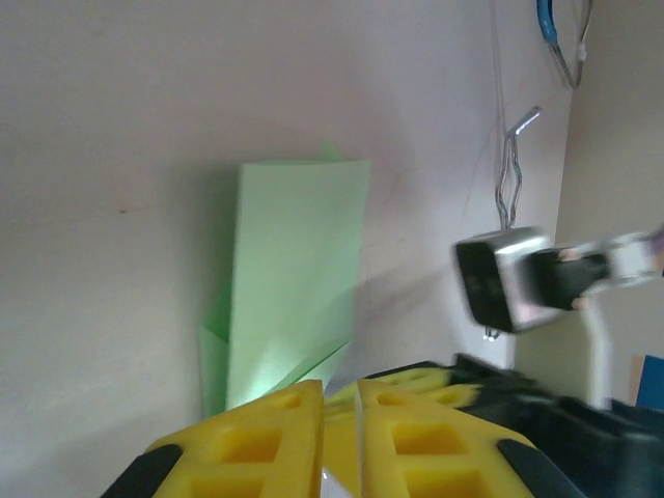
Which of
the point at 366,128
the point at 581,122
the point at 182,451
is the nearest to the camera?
the point at 182,451

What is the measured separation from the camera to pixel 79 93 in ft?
0.38

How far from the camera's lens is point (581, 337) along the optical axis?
158 millimetres

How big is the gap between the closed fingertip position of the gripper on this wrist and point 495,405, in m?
0.08

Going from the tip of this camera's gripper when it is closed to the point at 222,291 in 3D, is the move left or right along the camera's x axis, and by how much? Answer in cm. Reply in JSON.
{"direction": "left", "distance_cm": 4.5}

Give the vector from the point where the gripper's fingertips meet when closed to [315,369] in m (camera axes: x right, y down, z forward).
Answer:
(-0.010, 0.029, 0.122)

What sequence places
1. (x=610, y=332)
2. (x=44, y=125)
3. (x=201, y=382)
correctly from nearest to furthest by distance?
(x=44, y=125) < (x=201, y=382) < (x=610, y=332)

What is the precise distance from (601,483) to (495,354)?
333mm

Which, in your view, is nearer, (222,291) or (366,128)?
(222,291)

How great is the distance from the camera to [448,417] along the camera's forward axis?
0.234 ft

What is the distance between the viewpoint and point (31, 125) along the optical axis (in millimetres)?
107

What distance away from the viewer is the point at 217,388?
168 millimetres

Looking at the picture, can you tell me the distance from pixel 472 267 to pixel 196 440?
0.15 meters

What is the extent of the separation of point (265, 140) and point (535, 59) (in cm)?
35.7

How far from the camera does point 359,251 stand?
0.23m

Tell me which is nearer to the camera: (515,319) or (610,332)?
(515,319)

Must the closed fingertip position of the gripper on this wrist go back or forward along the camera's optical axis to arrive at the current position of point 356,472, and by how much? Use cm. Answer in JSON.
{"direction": "forward", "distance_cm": 4.4}

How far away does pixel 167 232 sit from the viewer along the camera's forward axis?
141mm

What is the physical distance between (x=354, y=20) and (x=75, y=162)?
143 mm

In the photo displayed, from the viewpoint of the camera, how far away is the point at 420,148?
0.852 feet

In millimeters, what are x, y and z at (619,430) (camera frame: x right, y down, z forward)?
(97, 61, 136)

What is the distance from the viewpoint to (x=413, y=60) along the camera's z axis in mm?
238

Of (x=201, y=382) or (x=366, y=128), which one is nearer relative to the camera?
(x=201, y=382)

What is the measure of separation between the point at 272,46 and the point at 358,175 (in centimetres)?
7.9

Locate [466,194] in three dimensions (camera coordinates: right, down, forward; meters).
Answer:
(0.106, -0.043, 0.323)

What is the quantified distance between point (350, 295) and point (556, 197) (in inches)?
17.61

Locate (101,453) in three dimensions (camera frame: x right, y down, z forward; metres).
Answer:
(-0.078, 0.069, 0.135)
